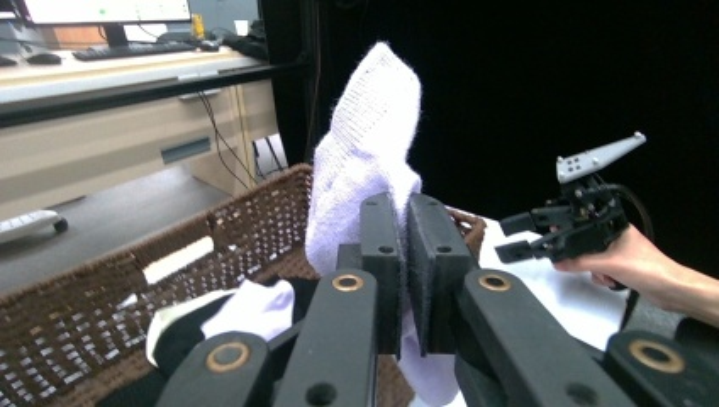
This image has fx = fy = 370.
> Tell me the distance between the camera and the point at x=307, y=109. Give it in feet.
Approx. 5.4 ft
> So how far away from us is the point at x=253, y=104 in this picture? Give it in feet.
Approx. 5.7 ft
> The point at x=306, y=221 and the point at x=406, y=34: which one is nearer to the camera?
The point at x=306, y=221
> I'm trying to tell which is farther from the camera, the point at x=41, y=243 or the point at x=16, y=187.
The point at x=41, y=243
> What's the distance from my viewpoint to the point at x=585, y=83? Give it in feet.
Approx. 3.1 ft
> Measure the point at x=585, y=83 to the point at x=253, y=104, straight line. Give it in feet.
Approx. 4.4 ft
